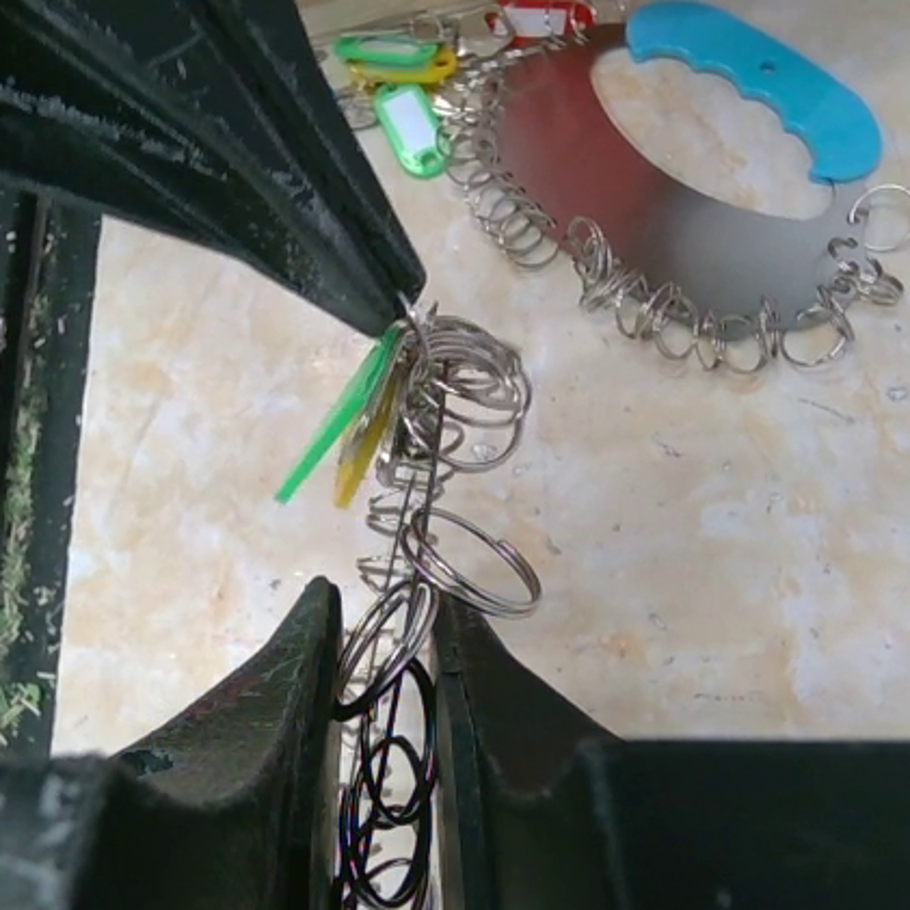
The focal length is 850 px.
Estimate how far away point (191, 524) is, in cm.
32.4
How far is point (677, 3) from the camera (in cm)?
34.5
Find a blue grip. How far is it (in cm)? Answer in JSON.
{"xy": [824, 113], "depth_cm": 32.1}
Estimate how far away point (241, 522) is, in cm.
32.0
